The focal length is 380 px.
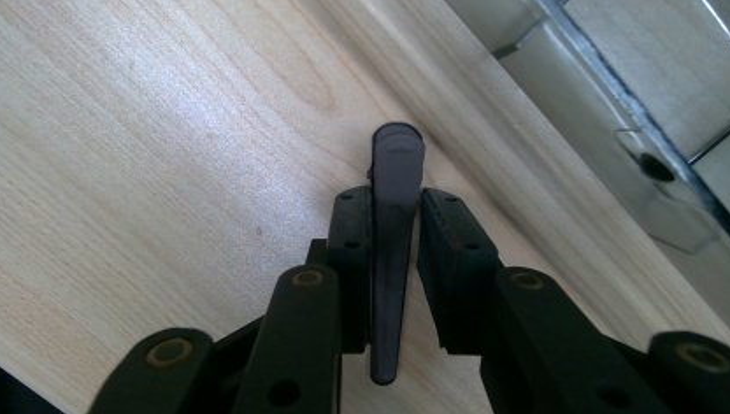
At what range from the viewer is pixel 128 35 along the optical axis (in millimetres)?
99

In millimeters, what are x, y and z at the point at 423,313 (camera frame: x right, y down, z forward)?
(16, 28, 101)

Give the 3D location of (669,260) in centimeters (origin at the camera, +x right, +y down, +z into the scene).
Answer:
(8.9, 1.6, 11.0)

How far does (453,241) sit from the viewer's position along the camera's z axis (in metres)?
0.07

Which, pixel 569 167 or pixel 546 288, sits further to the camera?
pixel 569 167

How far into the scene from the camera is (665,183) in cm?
6.5

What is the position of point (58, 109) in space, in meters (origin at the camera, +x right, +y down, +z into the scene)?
(-0.084, -0.027, 0.104)

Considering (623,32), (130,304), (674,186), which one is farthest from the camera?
(130,304)

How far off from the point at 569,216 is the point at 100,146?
133 millimetres

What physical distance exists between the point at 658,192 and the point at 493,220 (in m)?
0.04

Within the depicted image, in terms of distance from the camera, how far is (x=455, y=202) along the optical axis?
9.0cm

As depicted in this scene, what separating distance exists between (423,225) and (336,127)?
36 mm

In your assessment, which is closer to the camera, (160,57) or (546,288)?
(546,288)

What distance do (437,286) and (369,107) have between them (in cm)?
5.0

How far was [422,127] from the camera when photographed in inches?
4.06

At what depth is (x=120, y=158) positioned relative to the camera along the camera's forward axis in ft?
0.35

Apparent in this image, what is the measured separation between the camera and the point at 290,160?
10.5cm

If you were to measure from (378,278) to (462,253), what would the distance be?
0.093ft

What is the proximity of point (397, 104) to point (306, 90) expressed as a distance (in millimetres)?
25

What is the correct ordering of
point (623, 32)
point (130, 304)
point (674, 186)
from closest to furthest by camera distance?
point (674, 186) → point (623, 32) → point (130, 304)

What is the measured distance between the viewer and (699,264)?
0.09 m

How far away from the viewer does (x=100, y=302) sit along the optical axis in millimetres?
117
